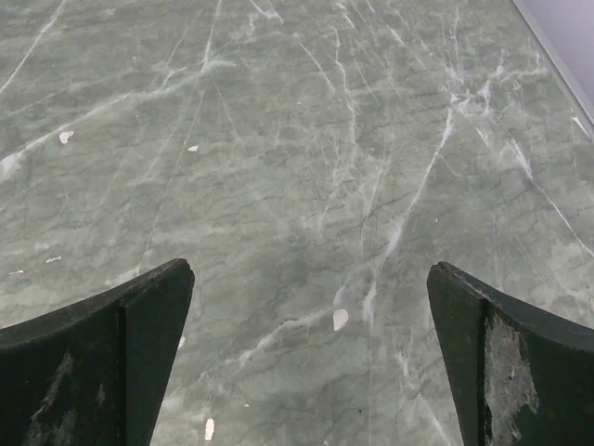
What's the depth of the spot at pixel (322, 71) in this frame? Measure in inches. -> 11.2 inches.
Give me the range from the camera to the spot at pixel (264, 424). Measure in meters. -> 0.174 meters.
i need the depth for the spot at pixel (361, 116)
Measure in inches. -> 10.4 inches.
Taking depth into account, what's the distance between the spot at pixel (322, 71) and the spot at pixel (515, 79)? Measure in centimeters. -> 14.5 centimeters.
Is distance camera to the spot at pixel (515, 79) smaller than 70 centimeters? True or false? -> True.
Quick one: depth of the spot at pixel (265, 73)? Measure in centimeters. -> 28.2 centimeters.
